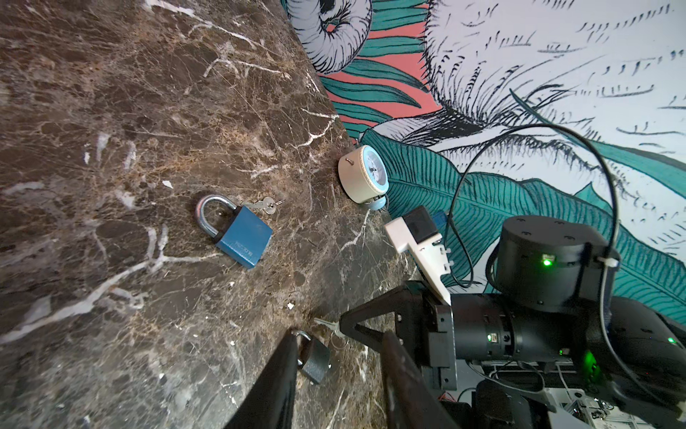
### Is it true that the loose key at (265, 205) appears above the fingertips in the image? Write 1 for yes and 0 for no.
1

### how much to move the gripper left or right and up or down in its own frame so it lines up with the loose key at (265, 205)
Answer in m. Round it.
left by 0.08 m; down by 0.03 m

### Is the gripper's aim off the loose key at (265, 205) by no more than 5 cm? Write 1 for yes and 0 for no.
0

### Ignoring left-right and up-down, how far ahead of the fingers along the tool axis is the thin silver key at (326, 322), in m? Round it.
0.13 m

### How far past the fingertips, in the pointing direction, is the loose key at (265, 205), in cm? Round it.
18 cm

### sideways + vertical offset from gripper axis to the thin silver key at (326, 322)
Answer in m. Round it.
left by 0.01 m; down by 0.15 m

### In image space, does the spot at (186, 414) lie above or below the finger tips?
below

